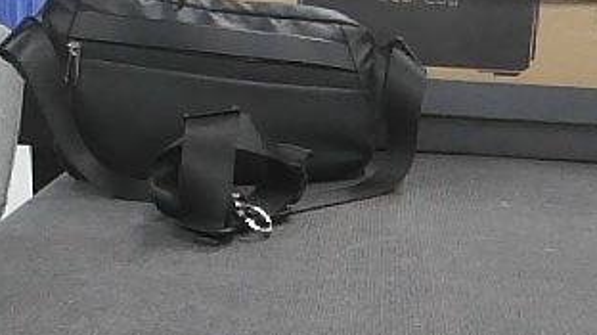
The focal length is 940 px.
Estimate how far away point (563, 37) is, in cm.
91.9
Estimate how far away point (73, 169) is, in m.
0.784
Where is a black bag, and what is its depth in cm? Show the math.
Position in the image: (178, 100)
Edge pixels: (30, 85), (414, 144)
Span in the image = sqrt((414 - 30)^2 + (144 - 85)^2) = 389 px
True span ≈ 32.0 cm
Distance from the camera = focal length * true span / span in the image = 940 * 32.0 / 389 = 77.3 cm
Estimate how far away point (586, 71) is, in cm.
92.7
